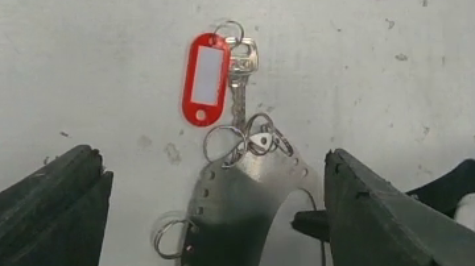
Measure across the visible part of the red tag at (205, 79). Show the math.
True size: about 4.9 cm
Edge pixels: (200, 126), (212, 33)
Size in the image = sqrt((212 - 200)^2 + (126 - 33)^2) = 94 px
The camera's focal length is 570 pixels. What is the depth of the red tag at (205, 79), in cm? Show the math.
Depth = focal length * true size / size in the image = 570 * 4.9 / 94 = 29.7 cm
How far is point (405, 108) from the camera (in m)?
0.379
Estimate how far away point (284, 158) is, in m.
0.328
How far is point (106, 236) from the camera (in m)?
0.274
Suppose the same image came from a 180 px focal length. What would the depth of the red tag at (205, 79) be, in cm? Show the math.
Depth = focal length * true size / size in the image = 180 * 4.9 / 94 = 9.4 cm
